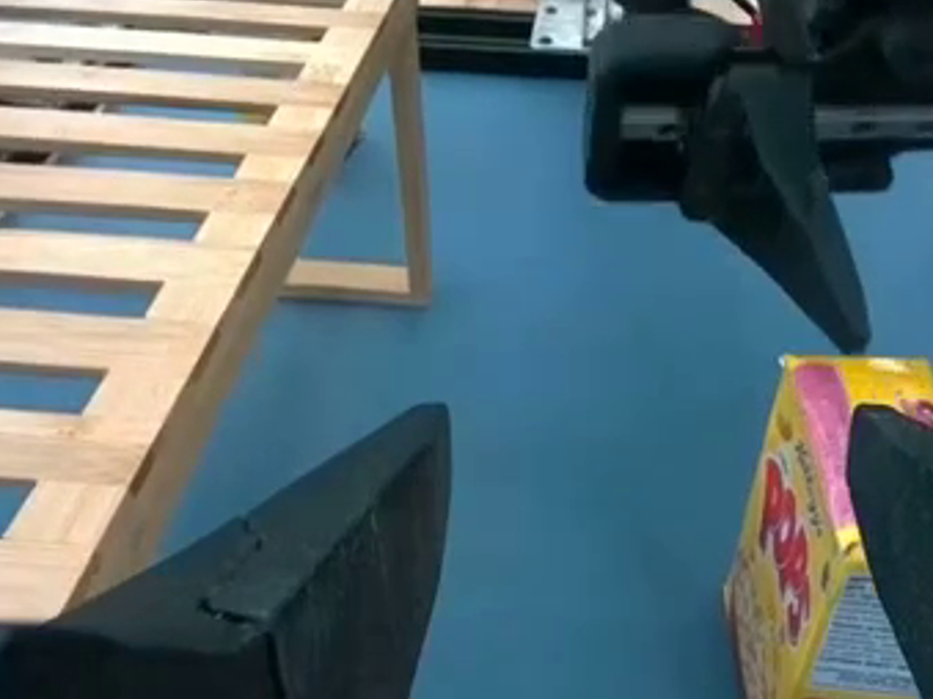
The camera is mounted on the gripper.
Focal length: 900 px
**Which half, top or bottom, does the wooden rack at (x=42, y=26) occupy after the frame is given a three-quarter turn clockwise?**
bottom

**To set a cup down as far from the wooden rack at (x=42, y=26) as possible, which side of the image should it go on, right or left?**
right

